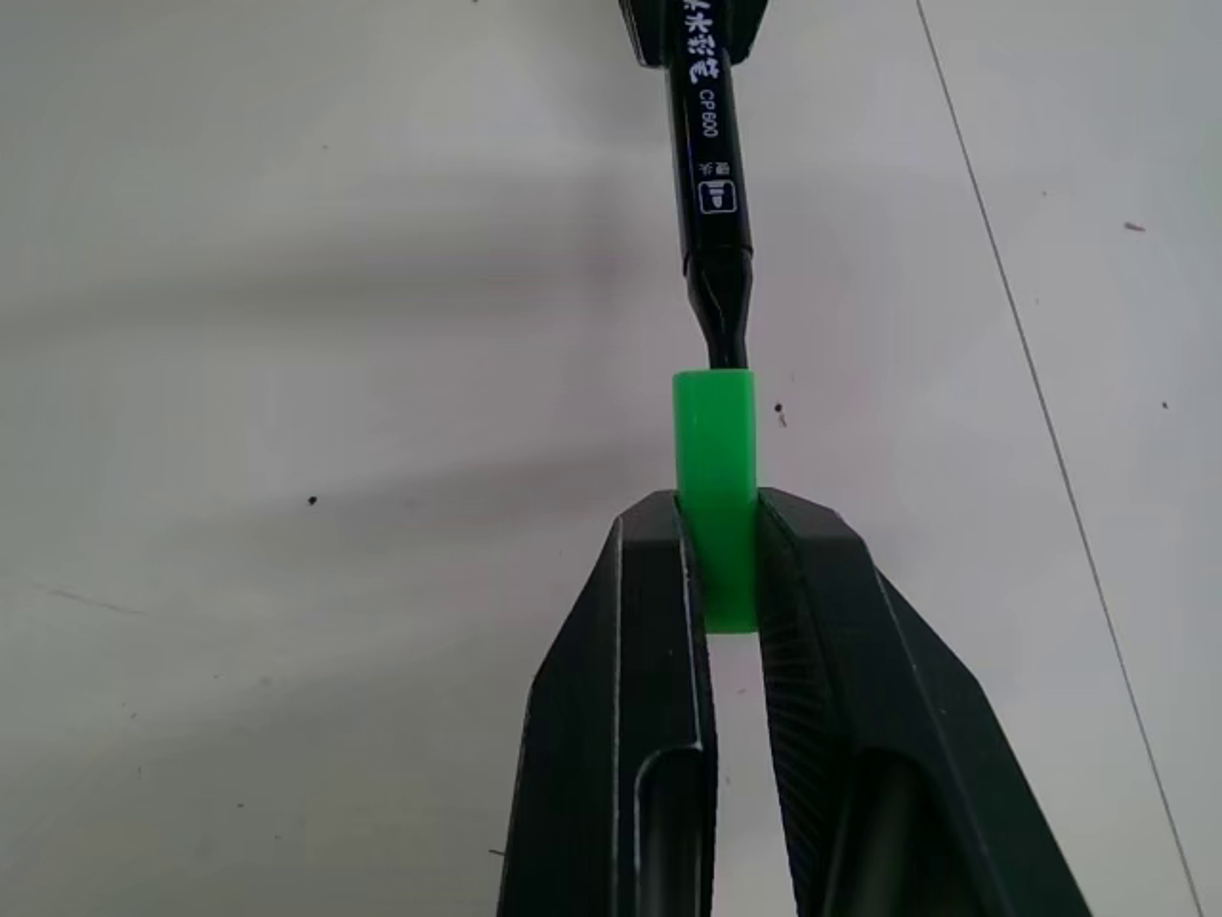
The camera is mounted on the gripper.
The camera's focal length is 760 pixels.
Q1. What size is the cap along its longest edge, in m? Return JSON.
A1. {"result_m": 0.033}

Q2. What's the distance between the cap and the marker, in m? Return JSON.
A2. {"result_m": 0.058}

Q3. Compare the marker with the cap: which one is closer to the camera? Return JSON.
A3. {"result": "cap"}

